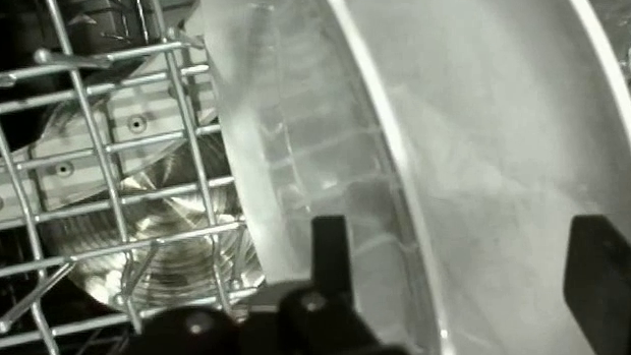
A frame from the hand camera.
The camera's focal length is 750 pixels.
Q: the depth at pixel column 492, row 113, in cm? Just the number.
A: 21.7
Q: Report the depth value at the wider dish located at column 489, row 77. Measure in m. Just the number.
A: 0.213
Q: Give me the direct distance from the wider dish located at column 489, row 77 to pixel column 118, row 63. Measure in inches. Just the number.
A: 7.4
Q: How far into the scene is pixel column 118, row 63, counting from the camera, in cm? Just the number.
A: 33.8
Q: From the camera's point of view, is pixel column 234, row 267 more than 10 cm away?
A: Yes.
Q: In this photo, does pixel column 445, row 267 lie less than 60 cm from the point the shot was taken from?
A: Yes.
